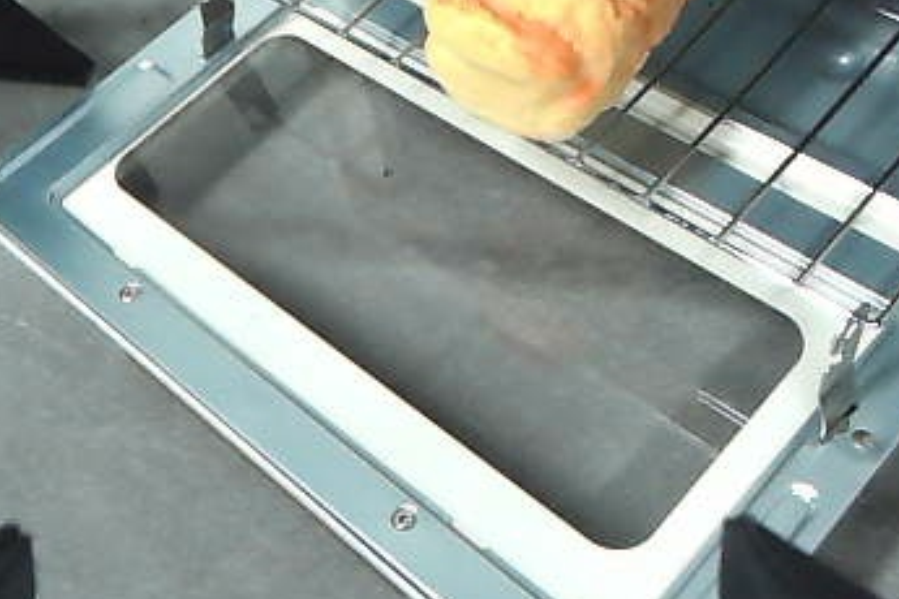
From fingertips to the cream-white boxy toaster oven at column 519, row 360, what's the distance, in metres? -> 0.27
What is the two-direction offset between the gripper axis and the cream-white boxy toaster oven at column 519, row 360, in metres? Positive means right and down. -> [0.05, 0.09]
